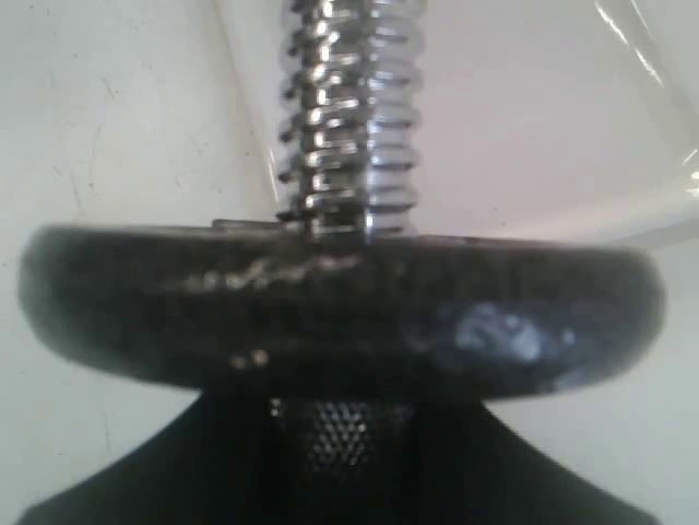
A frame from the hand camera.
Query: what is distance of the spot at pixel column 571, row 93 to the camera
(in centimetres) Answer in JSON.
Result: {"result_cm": 26.0}
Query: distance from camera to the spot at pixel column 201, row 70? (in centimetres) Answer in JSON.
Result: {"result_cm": 23.3}
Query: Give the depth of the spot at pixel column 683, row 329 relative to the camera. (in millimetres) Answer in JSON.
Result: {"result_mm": 217}
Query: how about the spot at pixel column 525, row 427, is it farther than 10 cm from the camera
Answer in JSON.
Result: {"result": true}
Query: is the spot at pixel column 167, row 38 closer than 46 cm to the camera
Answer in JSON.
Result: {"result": true}
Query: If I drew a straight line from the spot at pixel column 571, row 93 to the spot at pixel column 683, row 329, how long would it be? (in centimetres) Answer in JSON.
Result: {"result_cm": 11.8}
